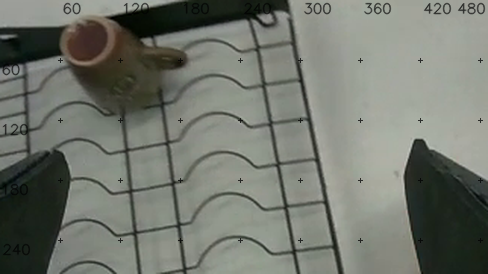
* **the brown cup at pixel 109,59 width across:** 6 cm.
